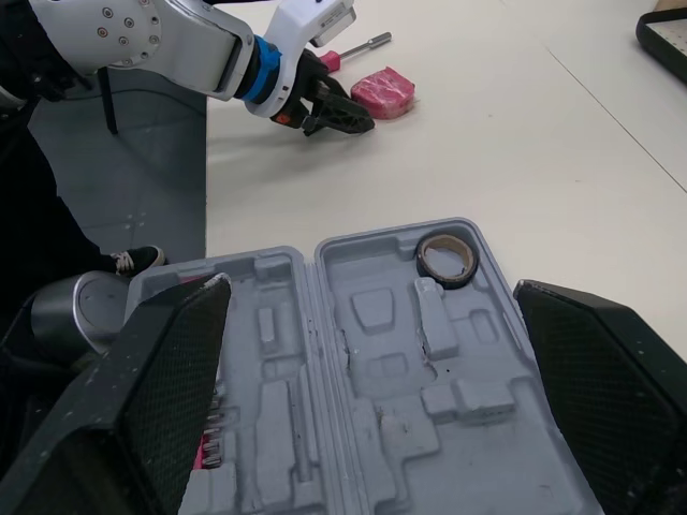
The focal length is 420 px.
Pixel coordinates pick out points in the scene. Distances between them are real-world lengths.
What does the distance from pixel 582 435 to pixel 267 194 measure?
1.028ft

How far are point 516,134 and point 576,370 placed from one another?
361 mm

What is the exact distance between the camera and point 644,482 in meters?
0.063

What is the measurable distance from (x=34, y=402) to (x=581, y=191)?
45.4 centimetres

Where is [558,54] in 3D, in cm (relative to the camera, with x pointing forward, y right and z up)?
(47.4, 24.9, 23.9)

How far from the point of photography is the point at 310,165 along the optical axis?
14.77 inches

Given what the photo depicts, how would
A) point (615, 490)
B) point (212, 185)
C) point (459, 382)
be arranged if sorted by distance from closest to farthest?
point (615, 490) → point (459, 382) → point (212, 185)

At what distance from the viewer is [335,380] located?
0.241 m

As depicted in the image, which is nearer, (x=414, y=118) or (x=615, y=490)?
(x=615, y=490)

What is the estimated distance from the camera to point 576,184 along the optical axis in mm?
348

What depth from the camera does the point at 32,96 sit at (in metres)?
0.277

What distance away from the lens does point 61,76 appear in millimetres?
270

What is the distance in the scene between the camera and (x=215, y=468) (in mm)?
217

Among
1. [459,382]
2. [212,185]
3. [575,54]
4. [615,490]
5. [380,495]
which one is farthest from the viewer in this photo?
[575,54]

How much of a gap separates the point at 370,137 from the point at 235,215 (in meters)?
0.148

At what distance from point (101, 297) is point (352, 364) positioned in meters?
0.245

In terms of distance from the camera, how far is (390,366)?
0.832 ft

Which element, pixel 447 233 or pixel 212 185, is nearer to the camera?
pixel 447 233

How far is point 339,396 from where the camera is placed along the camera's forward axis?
236 millimetres

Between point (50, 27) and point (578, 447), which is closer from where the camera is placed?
point (578, 447)

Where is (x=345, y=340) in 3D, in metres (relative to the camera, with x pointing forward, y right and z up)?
(0.262, 0.001, -0.050)

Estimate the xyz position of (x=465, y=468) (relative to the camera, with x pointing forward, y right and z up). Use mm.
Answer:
(218, 64, -109)
